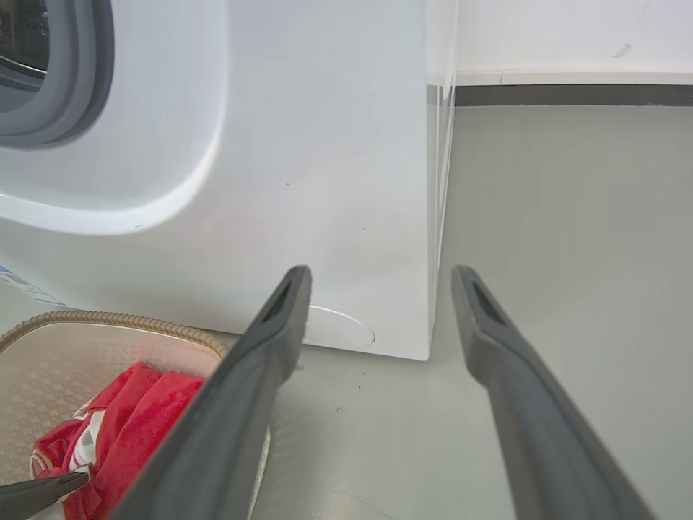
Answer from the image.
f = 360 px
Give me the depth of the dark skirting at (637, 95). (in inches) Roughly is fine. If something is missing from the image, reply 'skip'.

25 in

